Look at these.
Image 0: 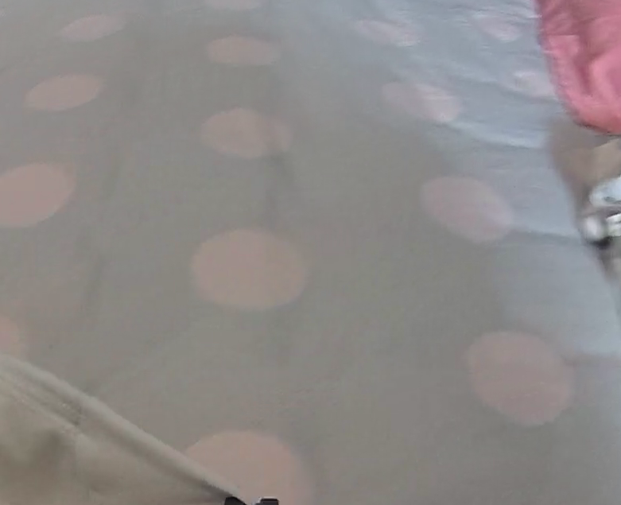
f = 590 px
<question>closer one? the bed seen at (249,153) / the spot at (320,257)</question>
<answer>The spot at (320,257)</answer>
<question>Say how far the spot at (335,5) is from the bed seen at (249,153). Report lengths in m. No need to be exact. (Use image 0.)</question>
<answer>0.31 metres</answer>
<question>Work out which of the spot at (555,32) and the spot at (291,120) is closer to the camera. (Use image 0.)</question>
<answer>The spot at (291,120)</answer>
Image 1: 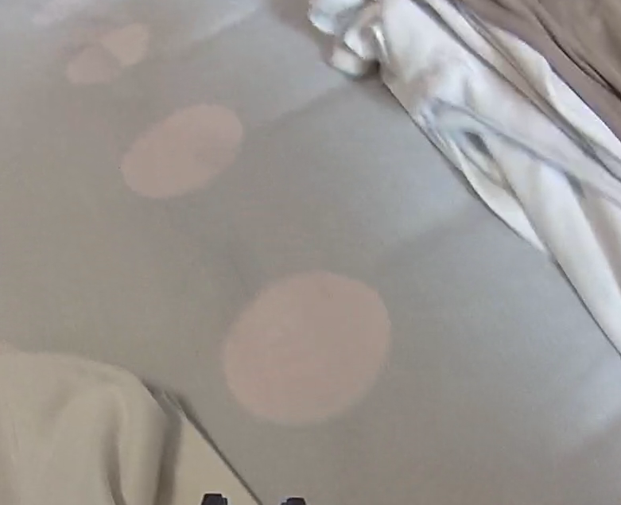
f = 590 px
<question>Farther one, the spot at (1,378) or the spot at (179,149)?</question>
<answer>The spot at (179,149)</answer>
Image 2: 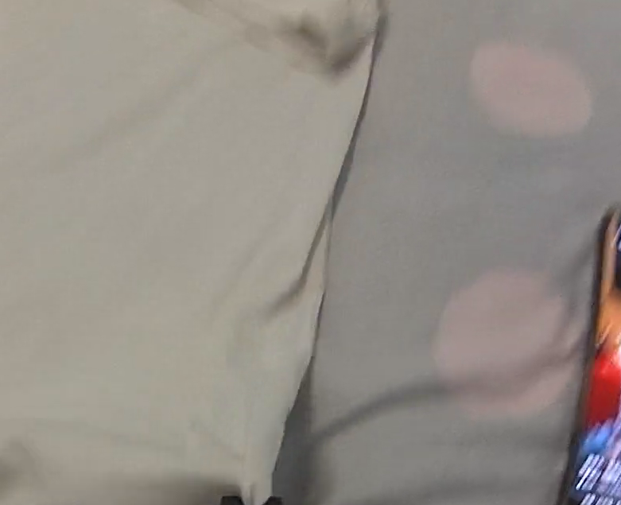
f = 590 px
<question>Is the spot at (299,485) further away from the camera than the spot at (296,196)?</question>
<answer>No</answer>
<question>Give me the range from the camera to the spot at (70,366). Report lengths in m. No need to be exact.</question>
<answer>0.24 metres</answer>
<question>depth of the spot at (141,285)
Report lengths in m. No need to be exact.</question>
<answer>0.25 metres</answer>
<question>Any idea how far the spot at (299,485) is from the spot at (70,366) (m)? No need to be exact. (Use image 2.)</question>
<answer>0.11 metres</answer>
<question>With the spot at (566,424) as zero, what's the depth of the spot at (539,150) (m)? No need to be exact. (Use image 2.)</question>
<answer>0.05 metres</answer>
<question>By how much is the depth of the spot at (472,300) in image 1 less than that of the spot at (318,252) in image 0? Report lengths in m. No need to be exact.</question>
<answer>0.13 metres</answer>
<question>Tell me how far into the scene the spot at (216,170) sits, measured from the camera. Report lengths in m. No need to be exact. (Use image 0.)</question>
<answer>0.40 metres</answer>
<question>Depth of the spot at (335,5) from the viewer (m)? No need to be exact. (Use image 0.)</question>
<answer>0.63 metres</answer>
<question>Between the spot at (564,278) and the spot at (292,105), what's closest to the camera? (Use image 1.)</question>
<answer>The spot at (564,278)</answer>
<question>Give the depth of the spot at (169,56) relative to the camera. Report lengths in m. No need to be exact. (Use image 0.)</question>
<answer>0.52 metres</answer>
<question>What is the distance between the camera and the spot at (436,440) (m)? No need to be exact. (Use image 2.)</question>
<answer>0.23 metres</answer>
